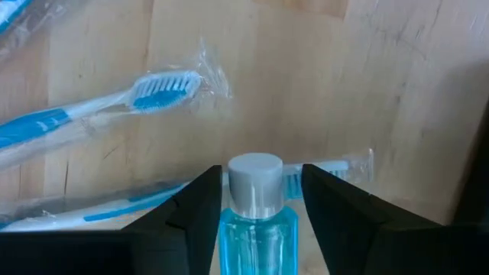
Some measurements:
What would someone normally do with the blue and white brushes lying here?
They are normally used for brushing teeth.
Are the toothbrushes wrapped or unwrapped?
Wrapped in clear plastic
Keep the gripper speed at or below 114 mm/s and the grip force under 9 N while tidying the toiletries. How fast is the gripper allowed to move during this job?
The gripper may move at up to 114 mm/s.
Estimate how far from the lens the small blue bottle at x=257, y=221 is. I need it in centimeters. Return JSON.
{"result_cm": 9.8}
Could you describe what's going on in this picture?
A dark two-fingered gripper is positioned around the white cap of a small clear bottle holding blue-green liquid. Blue and white toothbrushes in clear plastic wrappers lie nearby on a light wooden surface. A dark area runs along the right edge of the view.
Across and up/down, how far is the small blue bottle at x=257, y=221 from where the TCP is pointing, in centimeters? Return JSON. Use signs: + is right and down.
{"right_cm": -0.5, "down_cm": 1.1}
